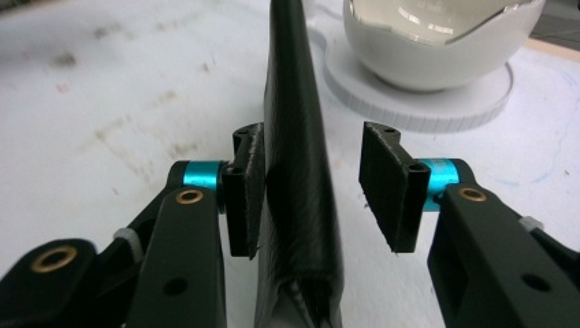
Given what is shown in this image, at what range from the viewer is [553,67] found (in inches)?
11.31

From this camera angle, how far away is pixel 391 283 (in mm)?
159

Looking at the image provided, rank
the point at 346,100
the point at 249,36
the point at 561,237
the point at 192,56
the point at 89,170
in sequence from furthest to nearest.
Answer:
the point at 249,36
the point at 192,56
the point at 346,100
the point at 89,170
the point at 561,237

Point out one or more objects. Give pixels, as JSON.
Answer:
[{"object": "case", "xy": [294, 103]}]

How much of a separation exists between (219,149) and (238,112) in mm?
44

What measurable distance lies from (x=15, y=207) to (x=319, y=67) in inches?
10.49

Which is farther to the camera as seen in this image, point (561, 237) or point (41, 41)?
point (41, 41)

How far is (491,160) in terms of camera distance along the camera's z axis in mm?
213

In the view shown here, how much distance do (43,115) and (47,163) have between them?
66mm

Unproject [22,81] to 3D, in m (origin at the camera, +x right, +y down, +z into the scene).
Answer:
(-0.269, -0.083, 0.297)

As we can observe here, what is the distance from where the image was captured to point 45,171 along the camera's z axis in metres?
0.218

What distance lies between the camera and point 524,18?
0.184 m

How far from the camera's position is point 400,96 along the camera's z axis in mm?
243

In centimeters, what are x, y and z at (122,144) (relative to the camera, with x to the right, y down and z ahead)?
(-13.2, -1.5, 23.4)

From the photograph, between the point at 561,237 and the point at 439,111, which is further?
the point at 439,111

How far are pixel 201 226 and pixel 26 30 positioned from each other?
0.474m

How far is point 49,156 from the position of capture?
22.8cm

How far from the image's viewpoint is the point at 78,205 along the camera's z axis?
19.8 cm
